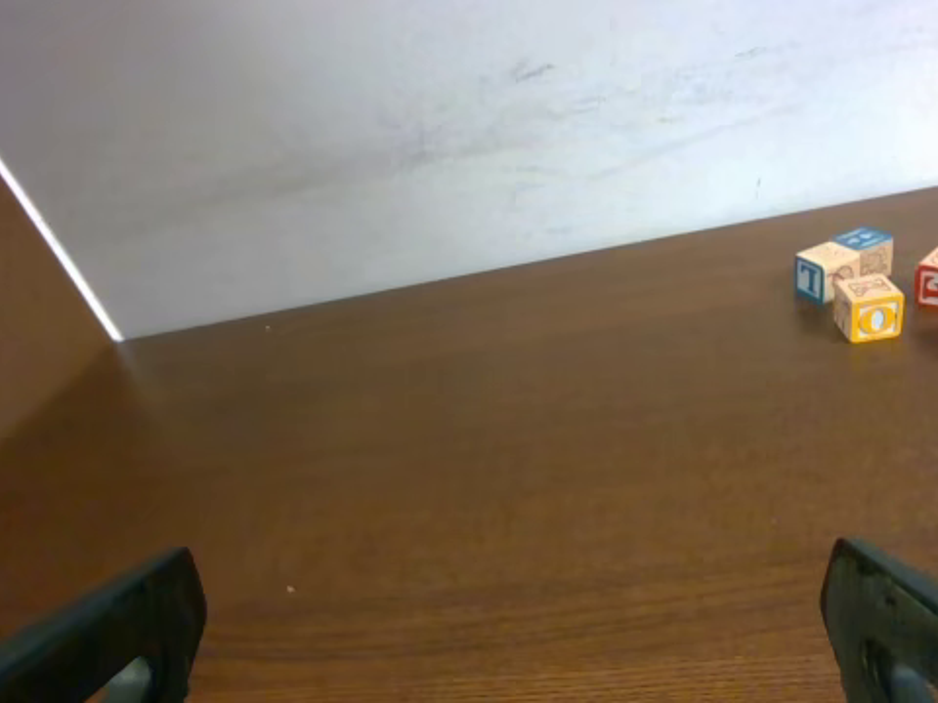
(1) Please say distance from gripper finger tip until the yellow-bordered block at [870, 301]. Measure in mm.
Solution: About 363mm
